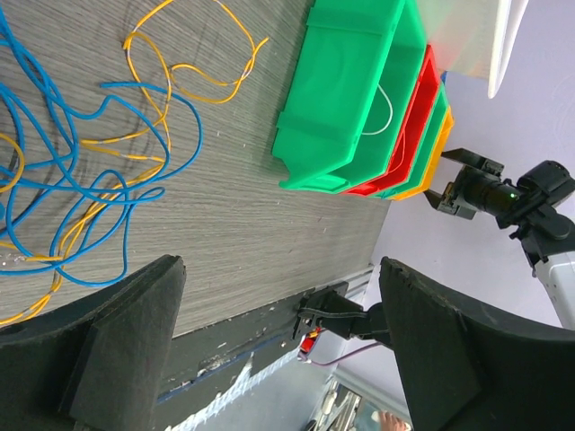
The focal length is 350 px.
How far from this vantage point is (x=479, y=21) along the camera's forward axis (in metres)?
0.272

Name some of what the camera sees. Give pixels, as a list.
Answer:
- blue cable (135, 162)
- yellow cable (199, 73)

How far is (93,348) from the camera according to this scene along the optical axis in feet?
0.254

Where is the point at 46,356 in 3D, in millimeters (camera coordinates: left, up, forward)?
(43, -25, 62)

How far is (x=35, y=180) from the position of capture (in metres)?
0.165

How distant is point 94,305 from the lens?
0.088m

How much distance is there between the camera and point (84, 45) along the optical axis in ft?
0.536

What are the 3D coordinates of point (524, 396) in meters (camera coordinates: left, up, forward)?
(-0.041, -0.031, 0.060)

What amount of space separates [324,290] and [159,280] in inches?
19.55

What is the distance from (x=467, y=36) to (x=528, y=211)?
0.365 meters

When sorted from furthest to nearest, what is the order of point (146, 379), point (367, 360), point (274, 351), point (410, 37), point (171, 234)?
1. point (367, 360)
2. point (274, 351)
3. point (410, 37)
4. point (171, 234)
5. point (146, 379)

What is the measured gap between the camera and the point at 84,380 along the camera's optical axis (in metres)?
0.074

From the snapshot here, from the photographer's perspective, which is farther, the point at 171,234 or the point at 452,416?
the point at 171,234

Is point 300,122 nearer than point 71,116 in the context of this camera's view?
No

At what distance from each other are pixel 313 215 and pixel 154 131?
28.8 centimetres

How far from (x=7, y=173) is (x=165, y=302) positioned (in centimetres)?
9.6

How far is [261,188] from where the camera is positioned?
13.09 inches

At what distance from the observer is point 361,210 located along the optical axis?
633mm
